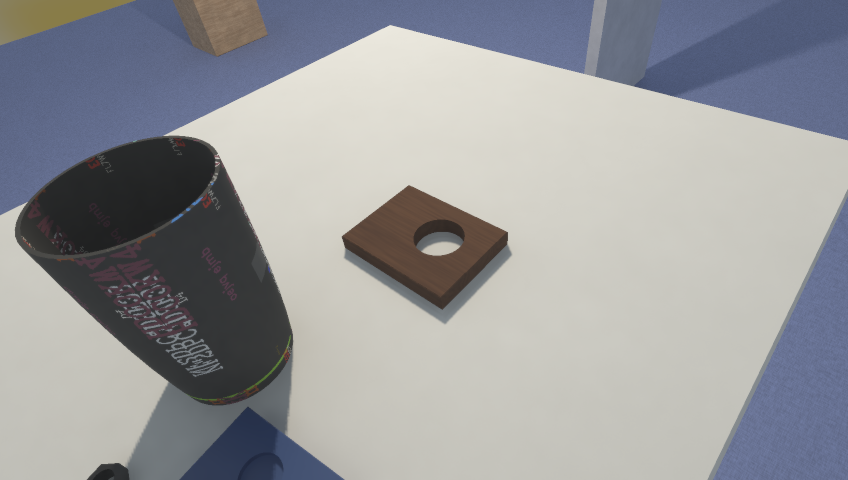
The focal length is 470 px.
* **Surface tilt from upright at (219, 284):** 1 degree
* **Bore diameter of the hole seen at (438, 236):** 3.5cm
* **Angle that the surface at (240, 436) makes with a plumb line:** 90 degrees
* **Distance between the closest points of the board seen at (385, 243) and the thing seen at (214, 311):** 6.2cm
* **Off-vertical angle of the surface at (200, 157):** 0 degrees
